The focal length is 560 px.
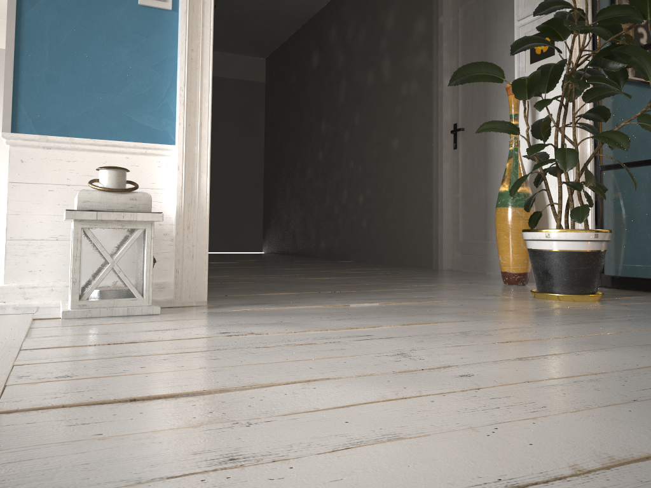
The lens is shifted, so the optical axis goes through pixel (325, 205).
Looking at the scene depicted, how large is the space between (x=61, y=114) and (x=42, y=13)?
364 millimetres

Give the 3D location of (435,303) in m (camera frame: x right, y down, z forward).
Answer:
(0.43, 0.38, 2.19)

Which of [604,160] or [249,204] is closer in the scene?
[604,160]

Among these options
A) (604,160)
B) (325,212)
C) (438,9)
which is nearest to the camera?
(604,160)

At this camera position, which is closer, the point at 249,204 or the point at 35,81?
the point at 35,81

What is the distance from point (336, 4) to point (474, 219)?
3.34 m

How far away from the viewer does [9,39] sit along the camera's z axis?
1945 mm

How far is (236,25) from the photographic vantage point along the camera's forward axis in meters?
7.34

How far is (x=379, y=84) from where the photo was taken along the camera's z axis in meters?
5.44

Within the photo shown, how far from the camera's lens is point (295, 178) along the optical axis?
7.39 m

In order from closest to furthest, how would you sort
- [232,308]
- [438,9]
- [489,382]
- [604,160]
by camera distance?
1. [489,382]
2. [232,308]
3. [604,160]
4. [438,9]

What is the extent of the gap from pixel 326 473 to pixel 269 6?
264 inches

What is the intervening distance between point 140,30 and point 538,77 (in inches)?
63.2

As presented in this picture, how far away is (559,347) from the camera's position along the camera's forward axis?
4.34ft

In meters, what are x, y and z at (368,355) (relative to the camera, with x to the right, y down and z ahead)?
(0.09, 0.32, 1.21)

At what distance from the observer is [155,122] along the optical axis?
215 centimetres

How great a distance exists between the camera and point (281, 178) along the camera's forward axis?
785 cm

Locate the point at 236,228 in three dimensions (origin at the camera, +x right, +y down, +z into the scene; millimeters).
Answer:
(-1336, 342, 8411)

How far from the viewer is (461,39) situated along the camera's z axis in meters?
4.51

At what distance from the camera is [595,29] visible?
8.50 feet

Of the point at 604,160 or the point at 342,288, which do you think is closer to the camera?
the point at 342,288

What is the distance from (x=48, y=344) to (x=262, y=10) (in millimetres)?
6197

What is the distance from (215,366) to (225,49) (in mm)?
7795
